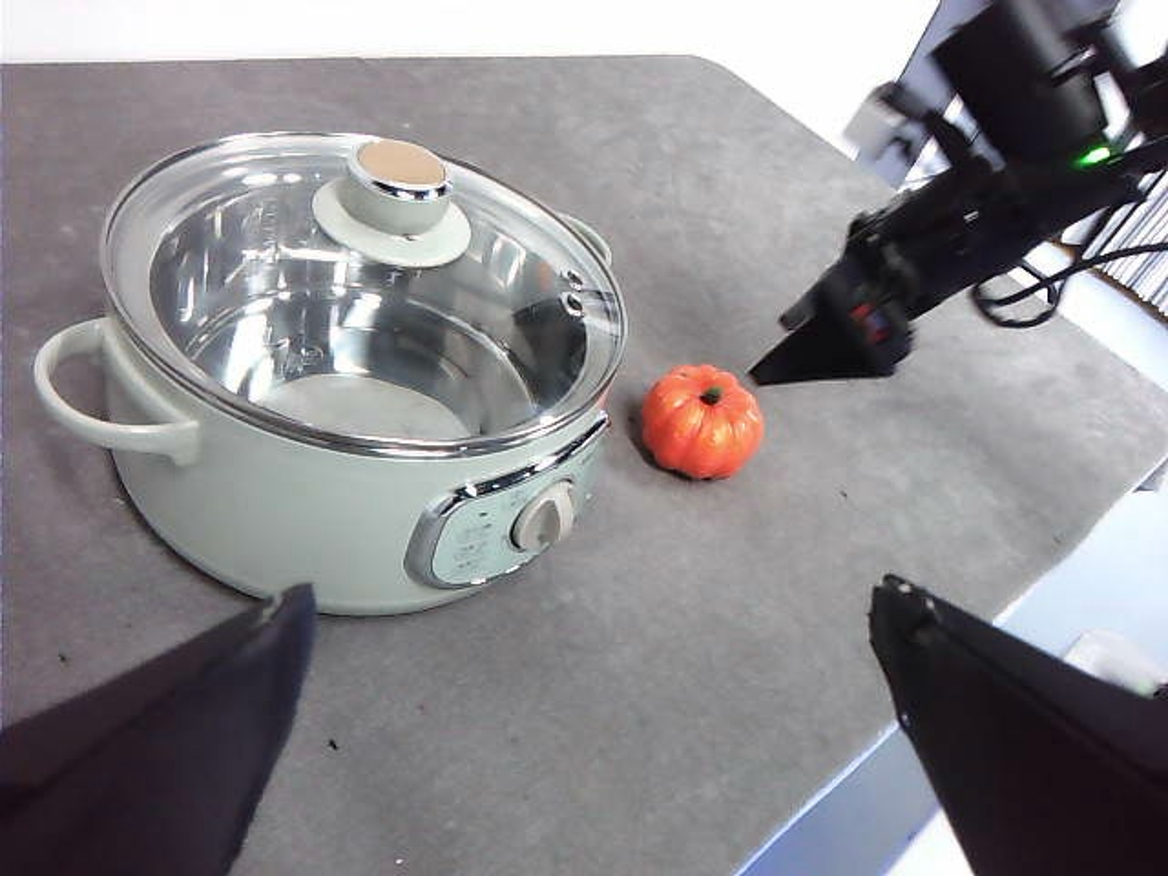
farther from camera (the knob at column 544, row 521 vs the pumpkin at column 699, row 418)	pumpkin
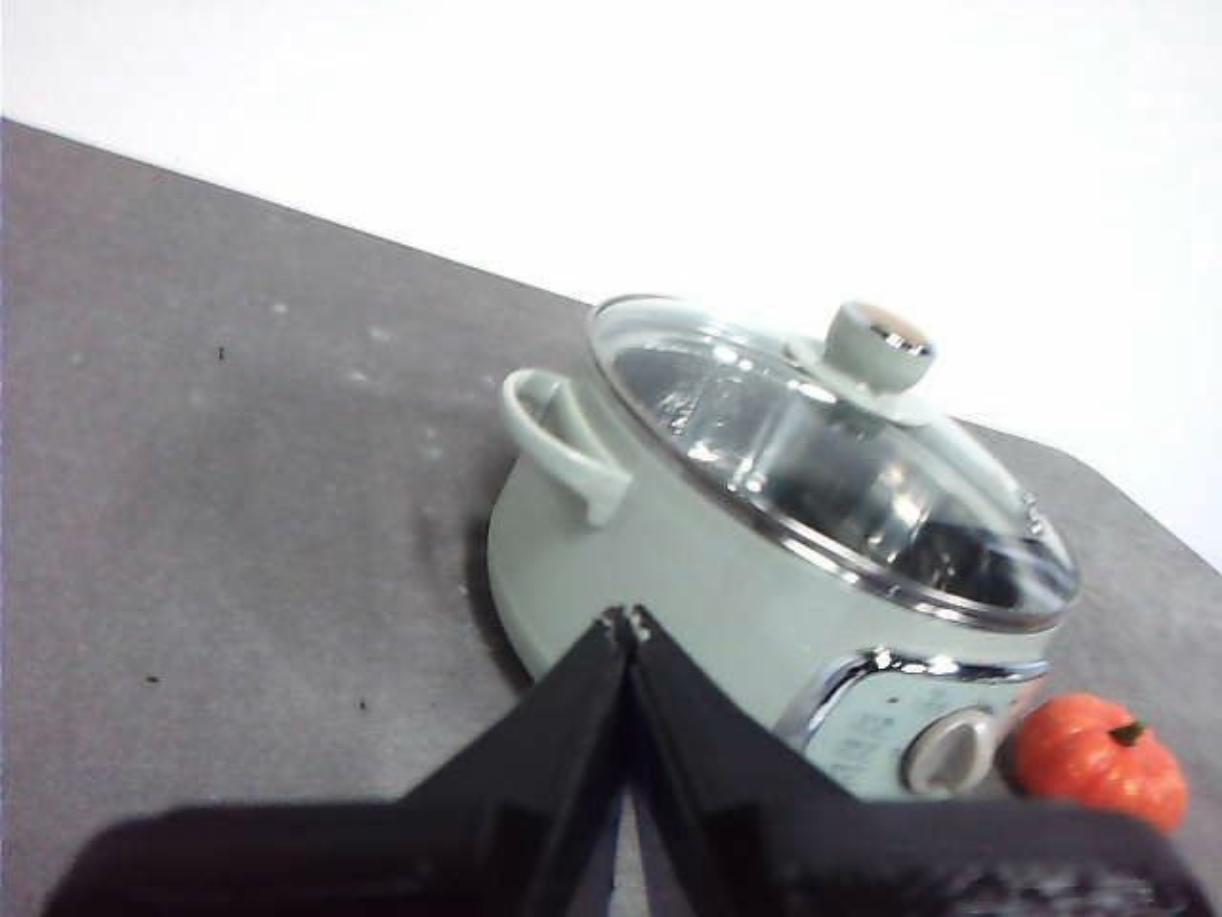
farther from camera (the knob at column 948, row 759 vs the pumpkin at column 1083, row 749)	pumpkin
